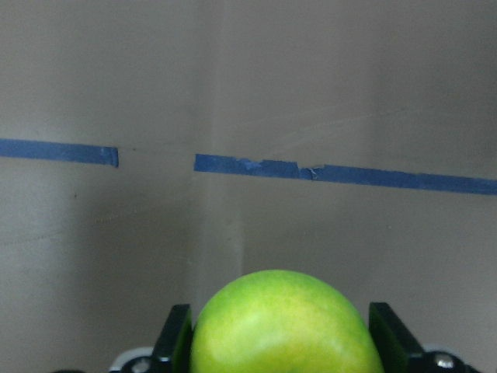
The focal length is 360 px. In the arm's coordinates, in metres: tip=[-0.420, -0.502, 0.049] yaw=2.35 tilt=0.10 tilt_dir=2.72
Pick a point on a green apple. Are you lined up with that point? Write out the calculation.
Green apple: at (275, 320)
Going straight down, the gripper lands at: (278, 317)
Gap right in the picture ≈ -0.005 m
Gap up in the picture ≈ 0.009 m
Picture right, in the arm's axes = (cos(yaw), sin(yaw)) = (cos(2.35), sin(2.35)) = (-0.703, 0.711)
Picture up, in the arm's axes = (-sin(yaw), cos(yaw)) = (-0.711, -0.703)
Move = gap right * picture right + gap up * picture up = -0.005 * (-0.703, 0.711) + 0.009 * (-0.711, -0.703) = (-0.003, -0.010) m
New position = tip + move = (-0.420, -0.502) + (-0.003, -0.010) = (-0.423, -0.512) m
Length of the move = sqrt((-0.003)^2 + (-0.010)^2) = 0.010 m
Lined up (within 0.02 m)? 0.010 < 0.02, so yes
